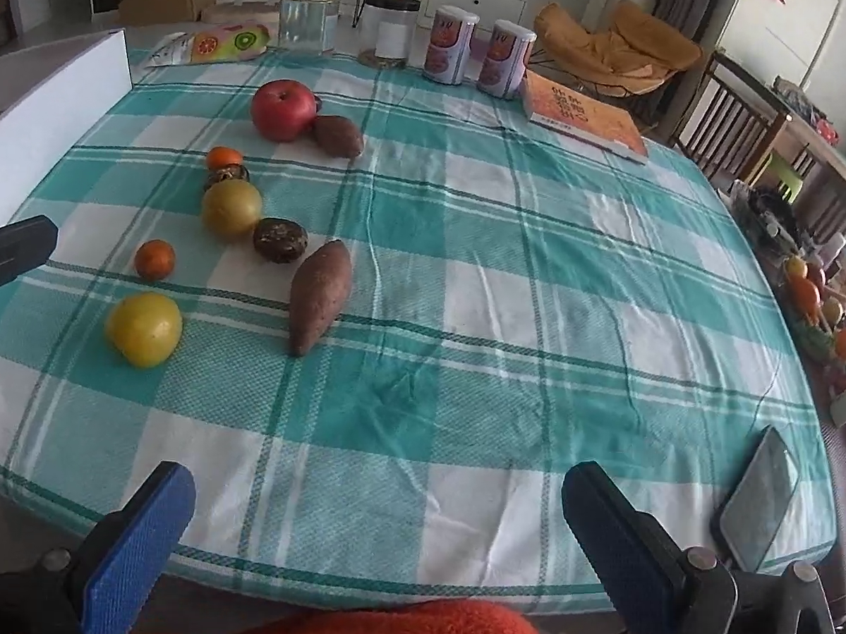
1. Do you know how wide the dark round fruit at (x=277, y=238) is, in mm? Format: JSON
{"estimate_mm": 41}
